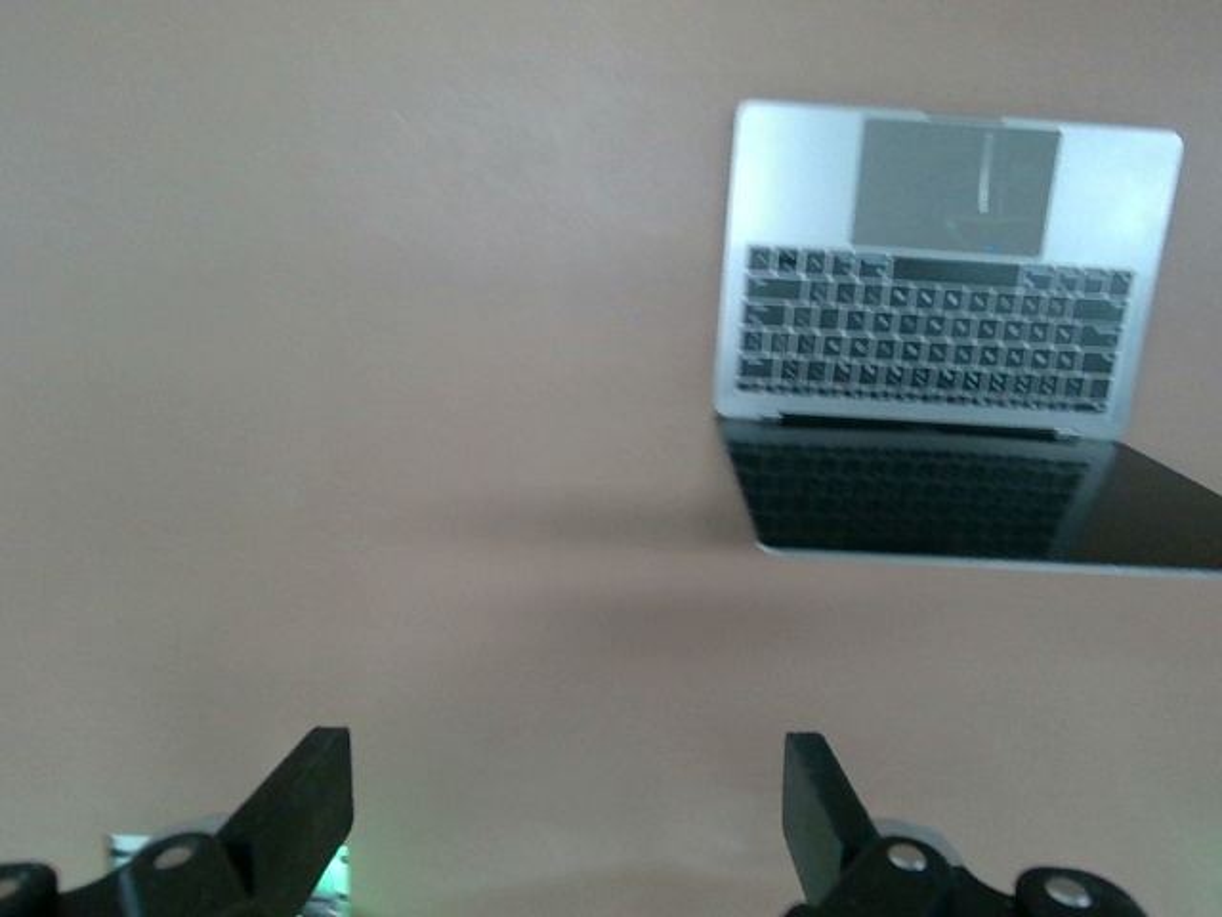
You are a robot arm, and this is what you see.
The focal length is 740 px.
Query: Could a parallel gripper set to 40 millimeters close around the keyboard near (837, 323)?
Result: no
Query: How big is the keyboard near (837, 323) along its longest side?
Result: ~271 millimeters
